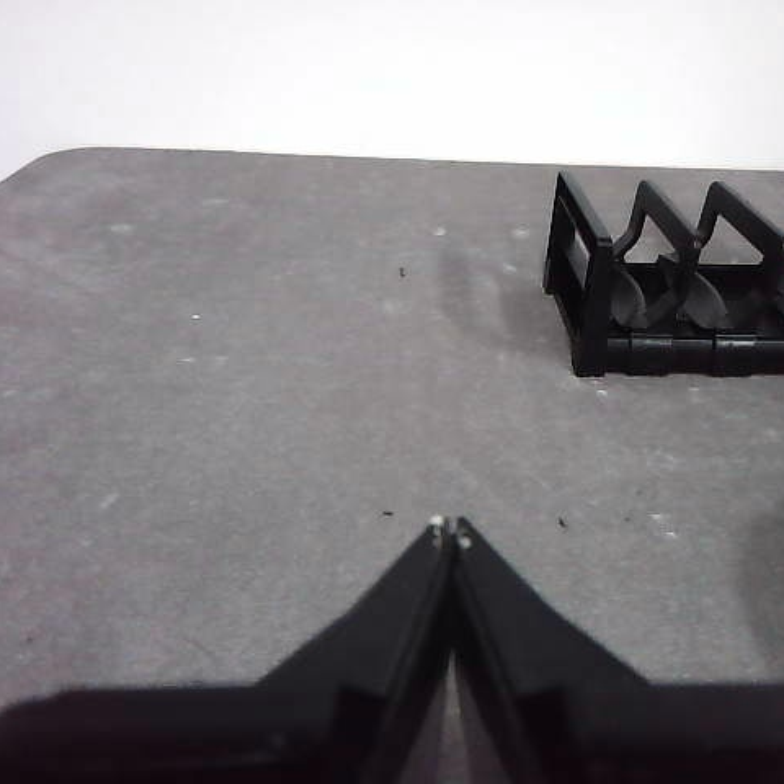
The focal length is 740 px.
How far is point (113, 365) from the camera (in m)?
0.387
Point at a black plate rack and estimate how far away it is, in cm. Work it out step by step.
Position in the image: (672, 314)
Opposite edges: (751, 372), (752, 207)
Apparent size = √((752 - 751)² + (372 - 207)²) = 165 px
Real size ≈ 9.4 cm
Depth = focal length × real size / apparent size = 740 × 9.4 / 165 = 42.2 cm
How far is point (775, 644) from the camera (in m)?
0.260
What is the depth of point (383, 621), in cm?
9.2
